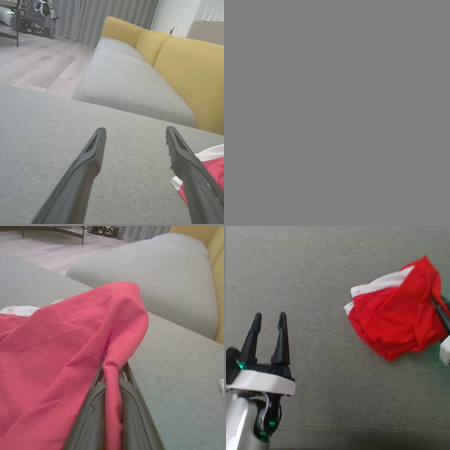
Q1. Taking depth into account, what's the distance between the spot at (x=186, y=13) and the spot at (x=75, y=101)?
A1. 202.2cm

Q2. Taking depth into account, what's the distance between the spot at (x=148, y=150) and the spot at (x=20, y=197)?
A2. 21.3cm

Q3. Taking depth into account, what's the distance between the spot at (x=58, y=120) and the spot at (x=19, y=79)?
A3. 114.4cm

